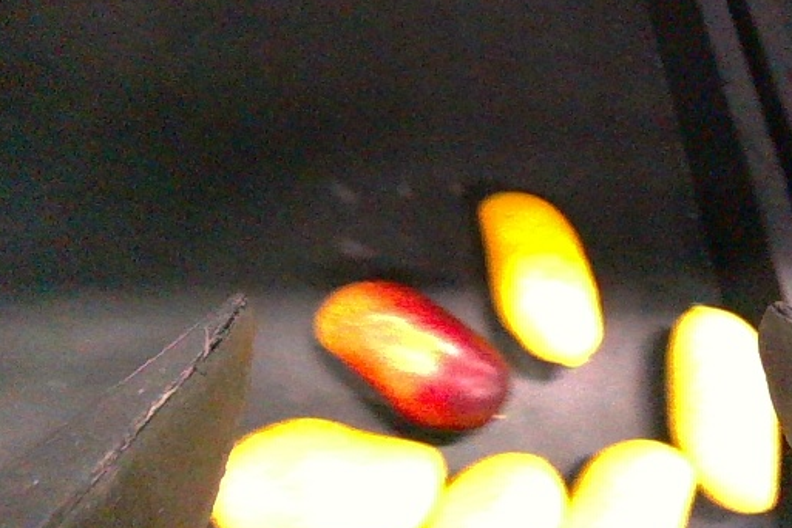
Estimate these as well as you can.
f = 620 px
1. Poking the lemon at (x=621, y=514) so it moves toward the image's vertical centre line: right or left side?
Right.
2. From the camera's view, which way, right or left, would the gripper need to slide to meet the lemon at (x=621, y=514)?
Right.
